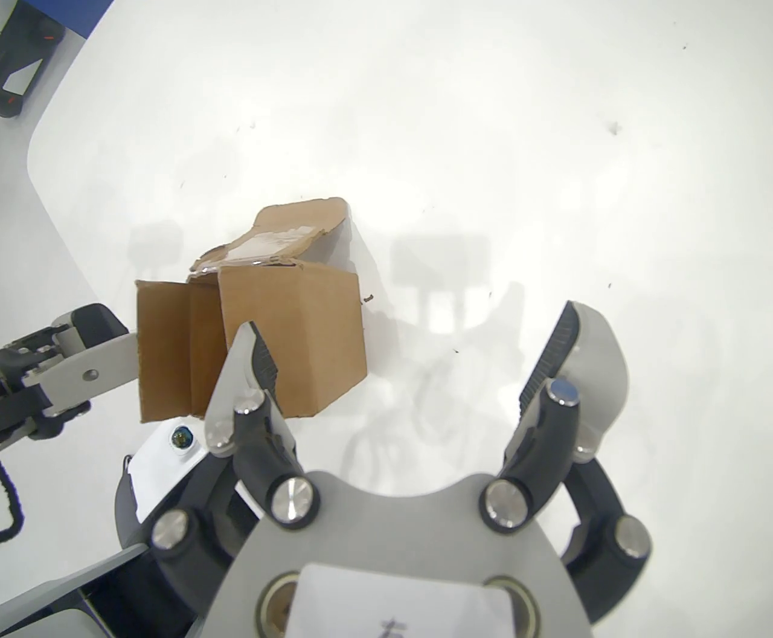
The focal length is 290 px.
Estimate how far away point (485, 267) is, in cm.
20.7
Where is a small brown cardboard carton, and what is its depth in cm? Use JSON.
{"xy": [282, 304], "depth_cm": 14.5}
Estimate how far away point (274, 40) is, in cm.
24.2
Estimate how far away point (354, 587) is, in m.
0.046
